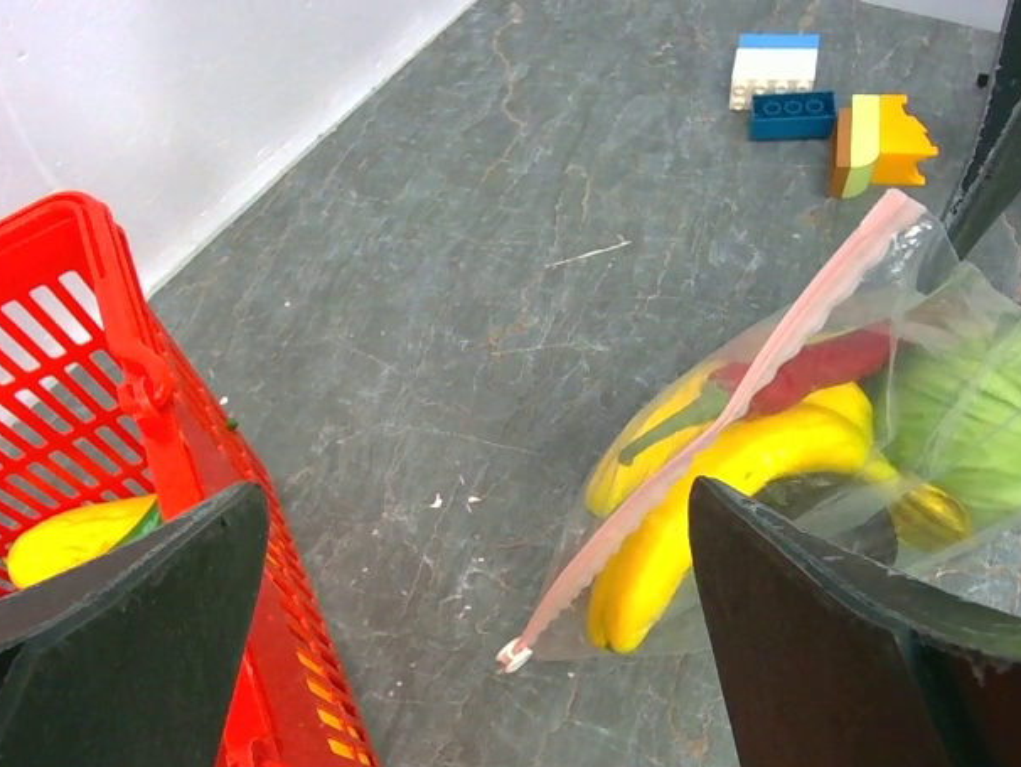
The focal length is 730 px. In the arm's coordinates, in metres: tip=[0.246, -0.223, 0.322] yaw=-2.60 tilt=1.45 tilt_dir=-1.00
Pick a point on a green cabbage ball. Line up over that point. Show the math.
Green cabbage ball: pixel (1008, 396)
Where the gripper would land: (598, 729)
Offset right in the image ≈ 0.201 m
Offset up in the image ≈ 0.110 m
Image right, in the arm's axes = (cos(yaw), sin(yaw)) = (cos(-2.60), sin(-2.60)) = (-0.857, -0.516)
Image up, in the arm's axes = (-sin(yaw), cos(yaw)) = (0.516, -0.857)
Move = offset right × image right + offset up × image up = 0.201 × (-0.857, -0.516) + 0.110 × (0.516, -0.857) = (-0.115, -0.198) m
New position = tip + move = (0.246, -0.223) + (-0.115, -0.198) = (0.131, -0.421) m
Distance to move = √((-0.115)² + (-0.198)²) = 0.229 m
Lined up before moving (within 0.02 m)? 0.229 ≥ 0.02, so no
